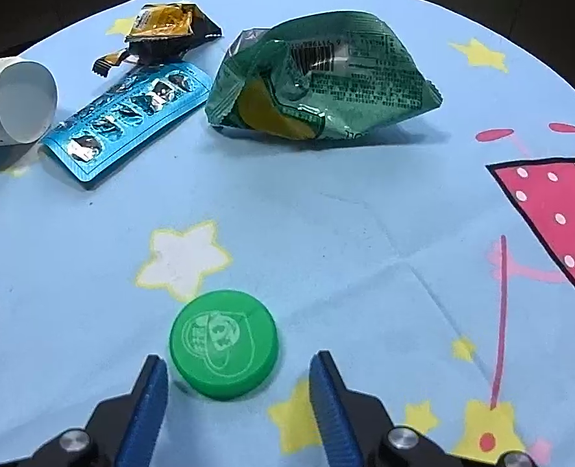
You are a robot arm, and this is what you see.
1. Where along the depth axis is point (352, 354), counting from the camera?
About 132 millimeters from the camera.
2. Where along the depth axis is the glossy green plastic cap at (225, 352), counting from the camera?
About 124 millimeters from the camera.
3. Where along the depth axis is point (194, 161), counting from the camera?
About 189 millimeters from the camera.
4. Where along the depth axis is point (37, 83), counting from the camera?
About 196 millimeters from the camera.
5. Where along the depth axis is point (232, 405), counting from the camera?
About 121 millimeters from the camera.
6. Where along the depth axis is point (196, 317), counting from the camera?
About 131 millimeters from the camera.
